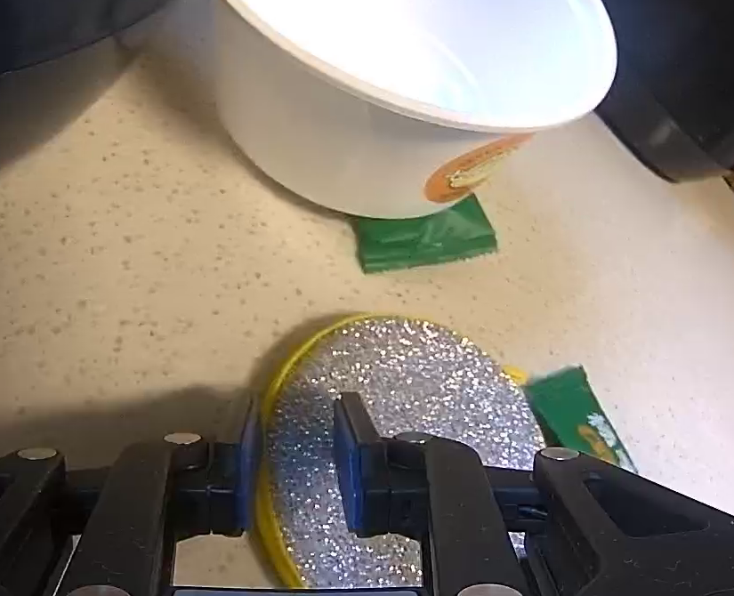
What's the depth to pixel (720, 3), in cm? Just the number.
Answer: 38.0
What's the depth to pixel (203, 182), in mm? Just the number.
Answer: 217
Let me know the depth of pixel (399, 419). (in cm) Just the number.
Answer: 17.7
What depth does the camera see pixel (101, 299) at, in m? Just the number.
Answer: 0.175
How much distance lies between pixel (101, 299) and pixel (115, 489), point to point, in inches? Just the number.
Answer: 4.1
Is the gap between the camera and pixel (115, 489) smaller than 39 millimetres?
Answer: no
